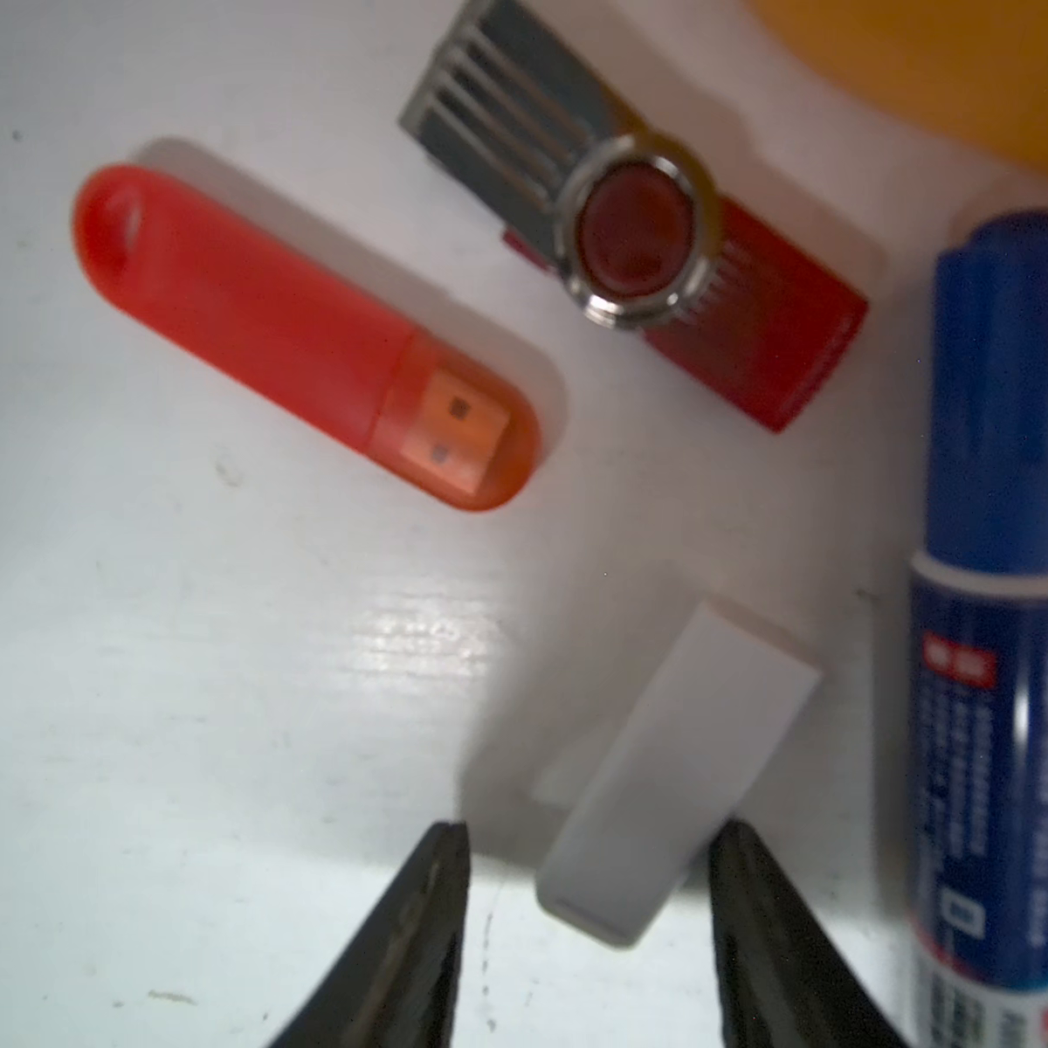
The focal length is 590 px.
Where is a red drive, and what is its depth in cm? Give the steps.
Location: (609, 205)
Edge pixels: (433, 56), (818, 386)
Size in pixels = √((818 - 433)² + (386 - 56)²) = 507 px
Actual size ≈ 5.6 cm
Distance = focal length × actual size / size in pixels = 590 × 5.6 / 507 = 6.5 cm
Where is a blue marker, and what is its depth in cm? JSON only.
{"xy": [1004, 595], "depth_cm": 6.7}
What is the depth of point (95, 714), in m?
0.103
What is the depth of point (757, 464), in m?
0.083
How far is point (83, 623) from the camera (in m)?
0.098
